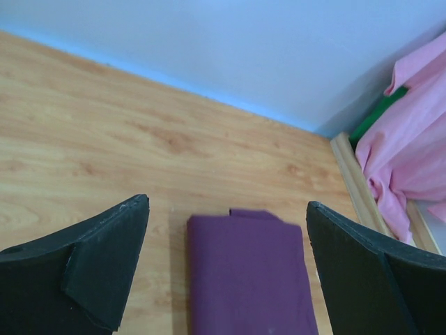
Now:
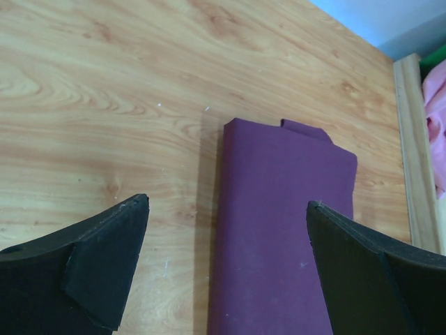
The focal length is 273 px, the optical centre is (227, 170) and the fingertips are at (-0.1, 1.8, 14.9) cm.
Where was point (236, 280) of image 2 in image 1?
out of view
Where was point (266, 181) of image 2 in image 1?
[224, 262]
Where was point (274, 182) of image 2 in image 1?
[231, 261]
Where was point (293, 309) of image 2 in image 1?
out of view
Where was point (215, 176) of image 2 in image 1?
[185, 264]
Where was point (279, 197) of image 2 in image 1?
[238, 273]
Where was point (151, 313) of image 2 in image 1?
out of view
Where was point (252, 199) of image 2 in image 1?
[214, 279]
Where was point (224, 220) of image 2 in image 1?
[193, 300]
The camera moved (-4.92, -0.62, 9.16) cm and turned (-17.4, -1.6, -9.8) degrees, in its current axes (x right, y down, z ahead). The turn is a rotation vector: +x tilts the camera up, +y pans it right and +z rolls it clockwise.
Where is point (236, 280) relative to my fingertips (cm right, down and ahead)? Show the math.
Match in image 1: out of view, so can't triangulate
Depth by eye ≈ 28.3 cm
Right of the camera = (x − centre x) × depth / focal length = (236 − 227) × 28.3 / 273 = 0.9 cm
Down from the camera = (y − centre y) × depth / focal length = (280 − 170) × 28.3 / 273 = 11.4 cm
Offset = (right, down, depth) − fingertips = (0.9, 11.4, 28.3) − (-0.1, 1.8, 14.9) = (1.0, 9.6, 13.4) cm
Between the fingers? no
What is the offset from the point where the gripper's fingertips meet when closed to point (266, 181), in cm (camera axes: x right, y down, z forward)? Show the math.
Match in image 1: (224, 262)
Lens distortion: small
Without the rotation = (224, 262) rotated by (17.4, 1.6, 9.8) degrees = (224, 175)
Shift in x = 224 − 266 = -42 px
Pixels from centre = 224 − 227 = -3 px
Depth = (focal length × move right − pixels from centre × move ahead) / shift = (273 × (-4.92) − (-3) × 9.16) / (-42) = (-1343.16 − (-27.48)) / (-42) = -1315.68 / (-42) = 31.3 cm
Right of the camera = (x − centre x) × depth / focal length = (266 − 227) × 31.3 / 273 = 4.5 cm
Down from the camera = (y − centre y) × depth / focal length = (181 − 170) × 31.3 / 273 = 1.3 cm
Offset = (right, down, depth) − fingertips = (4.5, 1.3, 31.3) − (-0.1, 1.8, 14.9) = (4.6, -0.5, 16.4) cm
Between the fingers? no
